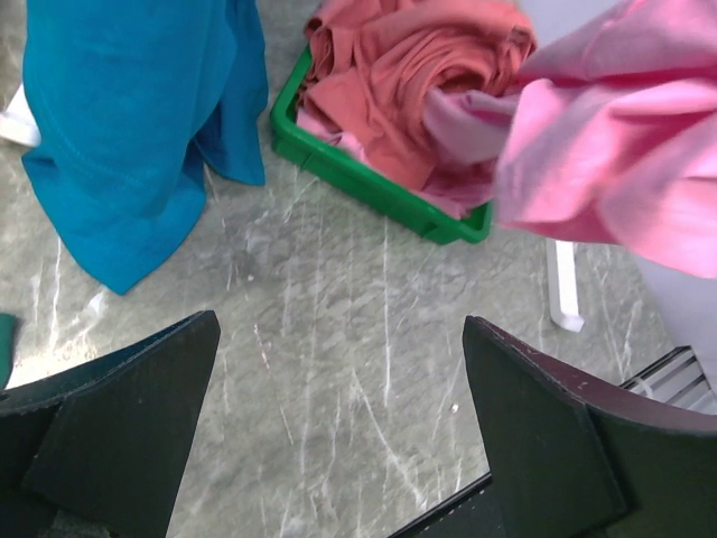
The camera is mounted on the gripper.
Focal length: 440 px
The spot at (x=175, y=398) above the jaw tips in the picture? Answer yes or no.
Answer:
no
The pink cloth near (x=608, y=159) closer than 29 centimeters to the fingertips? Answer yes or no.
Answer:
yes
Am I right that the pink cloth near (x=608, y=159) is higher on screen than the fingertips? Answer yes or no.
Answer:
yes
